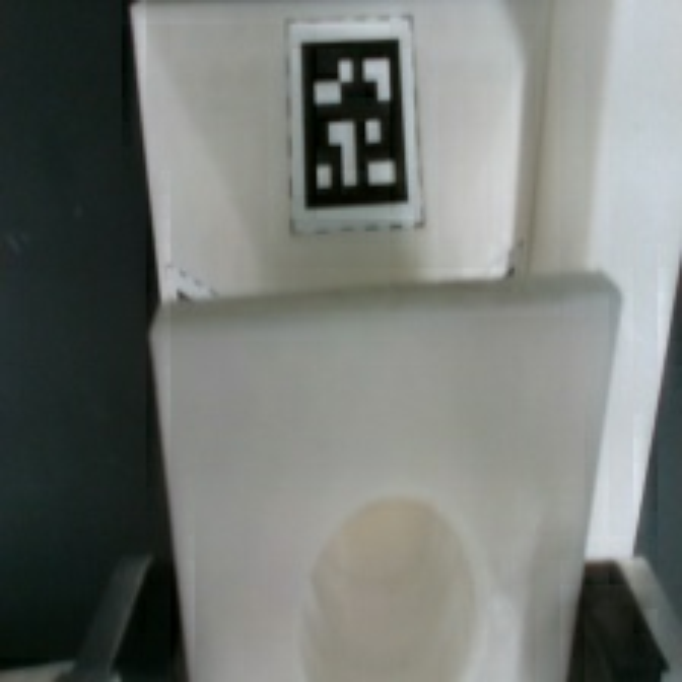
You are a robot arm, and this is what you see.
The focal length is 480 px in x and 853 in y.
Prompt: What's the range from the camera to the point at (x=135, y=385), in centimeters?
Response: Roughly 12.4 centimeters from the viewpoint.

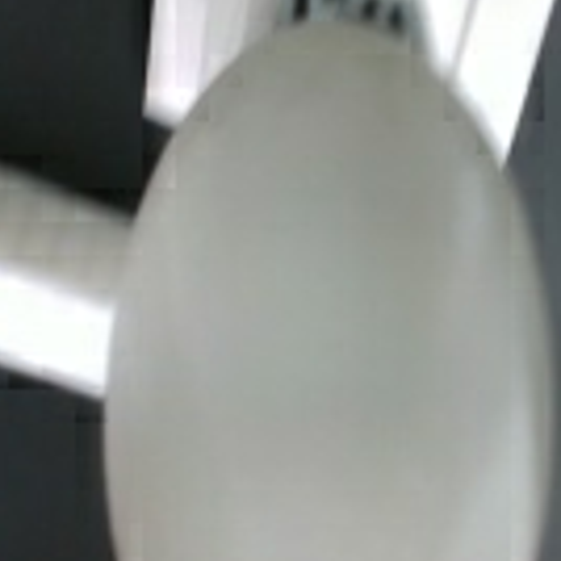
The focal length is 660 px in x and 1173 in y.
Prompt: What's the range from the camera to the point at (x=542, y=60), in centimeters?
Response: Roughly 22.6 centimeters from the viewpoint.

